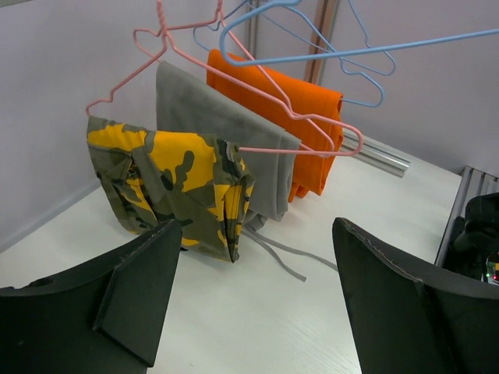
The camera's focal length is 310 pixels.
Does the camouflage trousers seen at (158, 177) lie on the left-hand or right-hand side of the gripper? left
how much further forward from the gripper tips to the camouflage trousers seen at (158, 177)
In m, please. 0.208
